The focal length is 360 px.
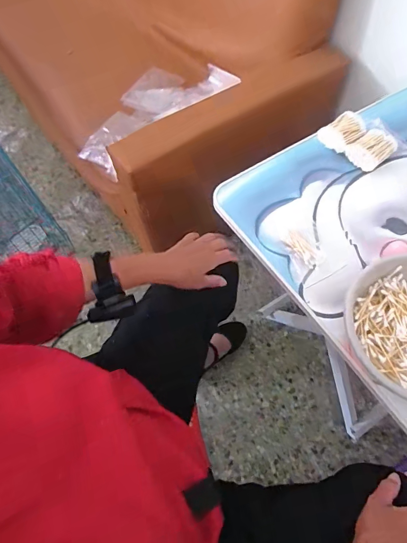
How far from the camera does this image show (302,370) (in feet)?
3.197

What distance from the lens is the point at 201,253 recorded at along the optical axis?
0.559 meters

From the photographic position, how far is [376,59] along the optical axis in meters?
0.717

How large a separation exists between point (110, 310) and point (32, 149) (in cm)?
108.7

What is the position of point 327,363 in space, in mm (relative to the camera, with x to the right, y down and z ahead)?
(351, 260, 984)

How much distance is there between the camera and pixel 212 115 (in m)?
0.786

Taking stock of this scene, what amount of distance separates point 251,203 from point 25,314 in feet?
1.232

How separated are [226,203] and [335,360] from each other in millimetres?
614

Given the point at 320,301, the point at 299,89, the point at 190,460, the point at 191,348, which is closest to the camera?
the point at 190,460

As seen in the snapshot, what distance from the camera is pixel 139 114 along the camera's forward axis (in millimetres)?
1027

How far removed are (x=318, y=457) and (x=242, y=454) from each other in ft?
0.617

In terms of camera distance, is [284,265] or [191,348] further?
[191,348]

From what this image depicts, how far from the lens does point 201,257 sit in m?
0.553

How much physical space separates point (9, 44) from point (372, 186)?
170.0 cm

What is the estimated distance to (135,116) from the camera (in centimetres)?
102.2

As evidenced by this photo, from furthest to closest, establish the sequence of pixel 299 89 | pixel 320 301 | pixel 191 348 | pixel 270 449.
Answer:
pixel 270 449, pixel 299 89, pixel 191 348, pixel 320 301

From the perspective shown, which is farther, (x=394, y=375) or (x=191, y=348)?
(x=191, y=348)

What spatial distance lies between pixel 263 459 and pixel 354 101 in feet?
2.810

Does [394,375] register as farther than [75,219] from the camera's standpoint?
No

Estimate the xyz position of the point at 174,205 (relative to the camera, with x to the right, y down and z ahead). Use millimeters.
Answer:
(-66, -155, 855)

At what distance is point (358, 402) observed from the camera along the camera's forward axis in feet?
3.034

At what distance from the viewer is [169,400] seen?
1.901 feet

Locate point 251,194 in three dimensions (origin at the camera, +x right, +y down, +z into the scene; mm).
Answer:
(83, -130, 613)
